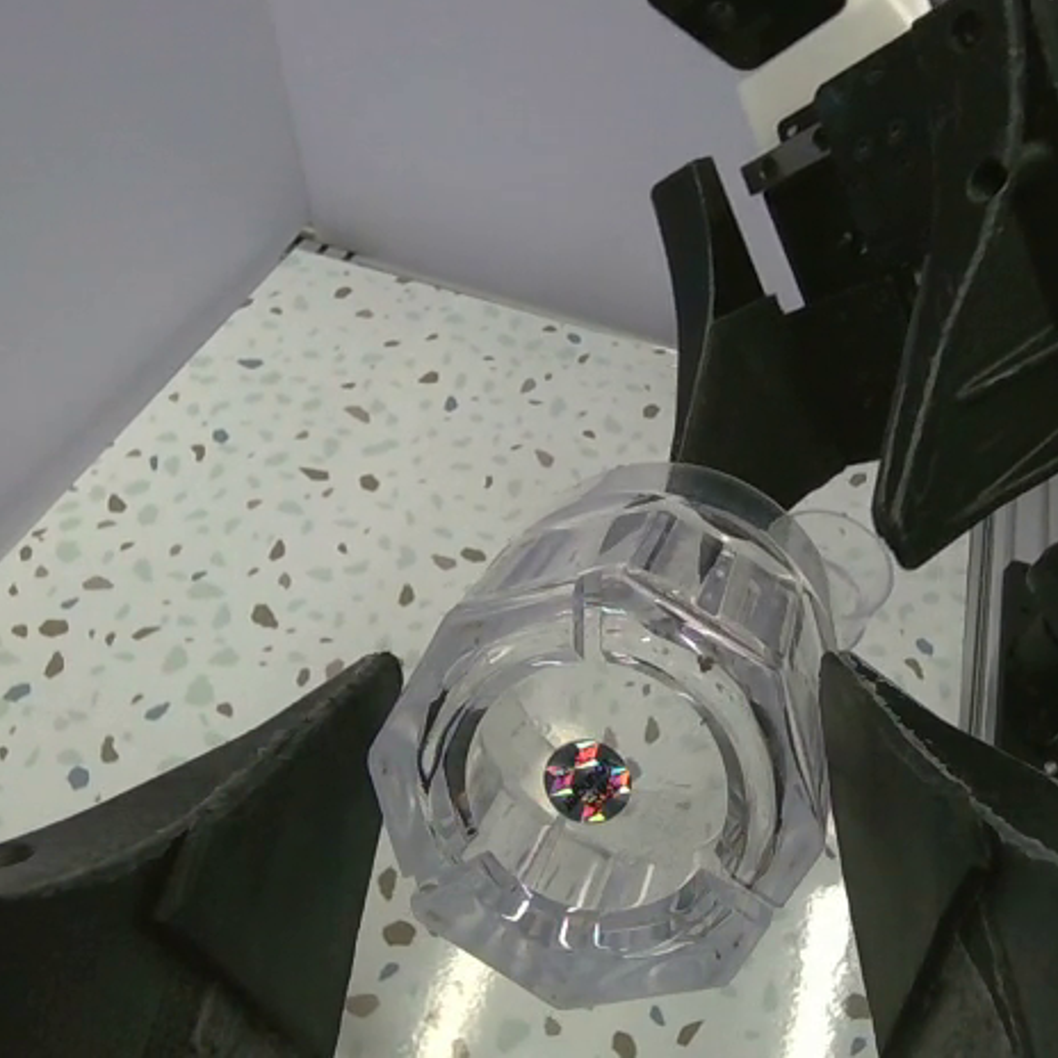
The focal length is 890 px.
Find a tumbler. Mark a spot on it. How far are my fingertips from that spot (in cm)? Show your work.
Where the fingertips would meet: pixel (612, 665), depth ≈ 14.8 cm
Tumbler: pixel (600, 776), depth ≈ 12.7 cm
Forward = object depth - fingertip depth = 12.7 - 14.8 = -2.1 cm
Right of the fingertips ≈ -0.1 cm
Down from the fingertips ≈ 1.2 cm
Total distance = √(forward² + right² + down²) = √((-2.1)² + (-0.1)² + 1.2²) = 2.4 cm
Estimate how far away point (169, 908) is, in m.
0.074
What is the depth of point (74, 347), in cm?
66.9
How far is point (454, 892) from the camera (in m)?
0.131
